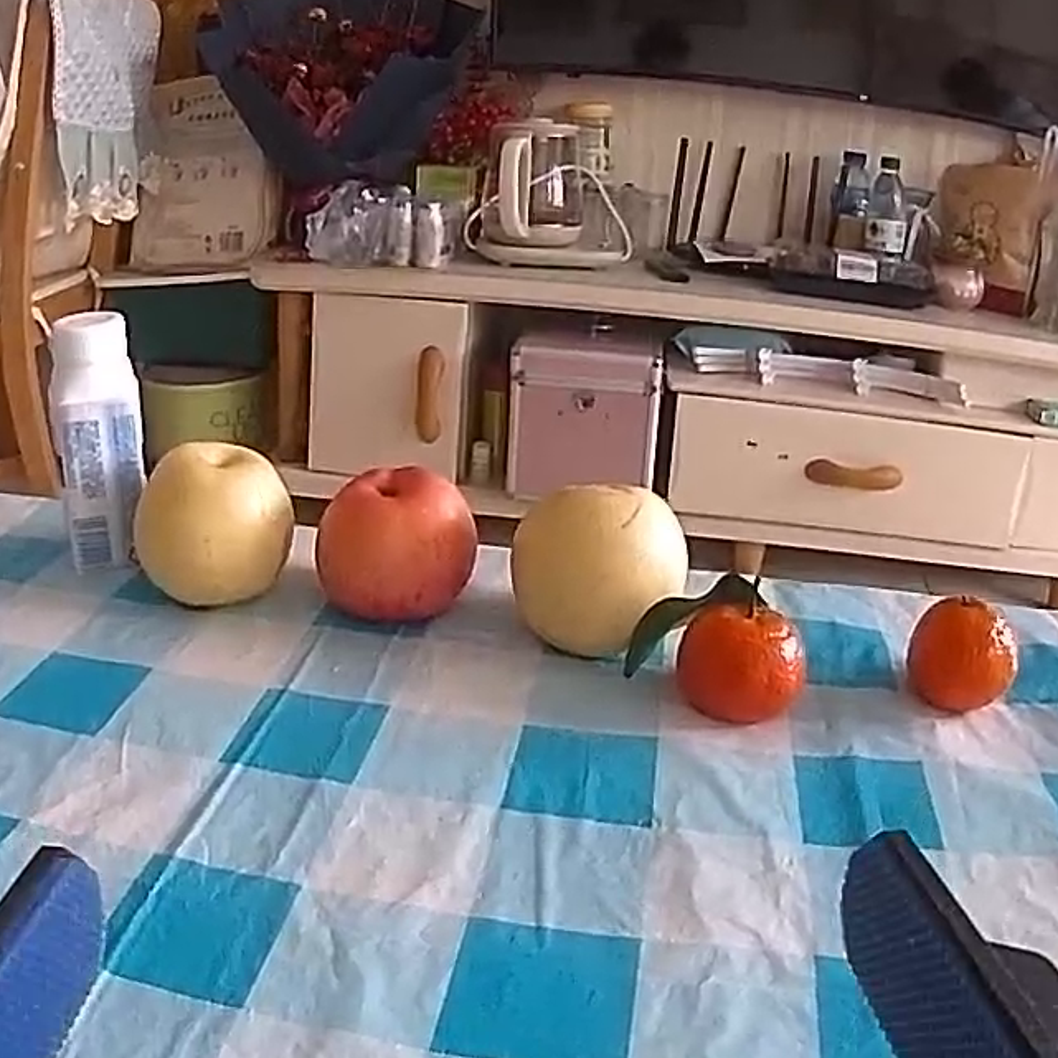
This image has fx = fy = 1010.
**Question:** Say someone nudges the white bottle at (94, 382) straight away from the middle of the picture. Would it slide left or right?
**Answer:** Left

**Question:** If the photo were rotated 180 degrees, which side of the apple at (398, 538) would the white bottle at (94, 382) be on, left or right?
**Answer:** Right

